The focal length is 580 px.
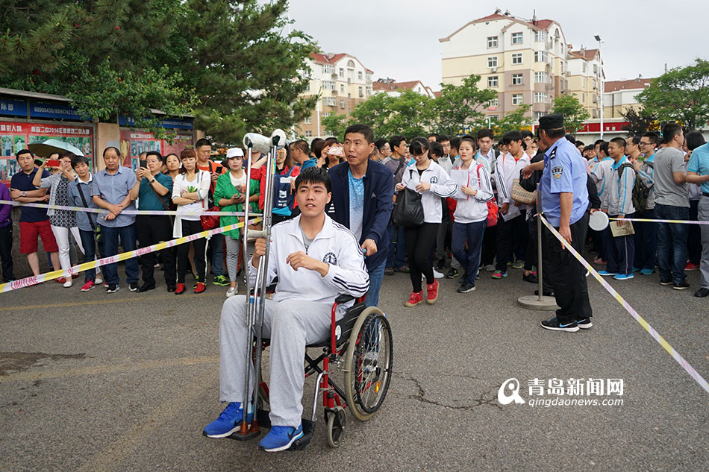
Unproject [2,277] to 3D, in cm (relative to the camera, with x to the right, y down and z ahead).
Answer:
(-536, 64, 887)

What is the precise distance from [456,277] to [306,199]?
5371mm

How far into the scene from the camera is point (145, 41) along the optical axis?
39.4 ft

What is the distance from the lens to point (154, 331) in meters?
6.02

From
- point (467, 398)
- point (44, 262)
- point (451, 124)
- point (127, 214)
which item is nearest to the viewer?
point (467, 398)

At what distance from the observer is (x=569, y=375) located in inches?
179

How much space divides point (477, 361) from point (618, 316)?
2.19 m

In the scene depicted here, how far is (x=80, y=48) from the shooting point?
10.5 meters

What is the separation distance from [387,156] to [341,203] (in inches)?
248

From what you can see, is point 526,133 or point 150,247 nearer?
point 150,247

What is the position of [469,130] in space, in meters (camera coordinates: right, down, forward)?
(10.65, -9.79, 53.78)

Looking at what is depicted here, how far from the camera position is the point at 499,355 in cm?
507

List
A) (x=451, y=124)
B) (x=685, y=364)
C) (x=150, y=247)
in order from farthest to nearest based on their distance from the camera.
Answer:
(x=451, y=124) > (x=150, y=247) > (x=685, y=364)

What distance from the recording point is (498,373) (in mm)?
4645

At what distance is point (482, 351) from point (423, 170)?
264 centimetres

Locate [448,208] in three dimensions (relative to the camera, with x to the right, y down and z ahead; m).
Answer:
(1.49, -0.44, 9.23)

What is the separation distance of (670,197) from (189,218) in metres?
6.47

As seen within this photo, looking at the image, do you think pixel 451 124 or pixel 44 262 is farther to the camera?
pixel 451 124

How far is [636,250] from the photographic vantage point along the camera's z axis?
8852 mm

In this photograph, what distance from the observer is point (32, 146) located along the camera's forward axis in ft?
28.0

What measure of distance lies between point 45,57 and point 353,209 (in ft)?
22.2

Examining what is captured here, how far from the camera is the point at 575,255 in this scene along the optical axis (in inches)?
213
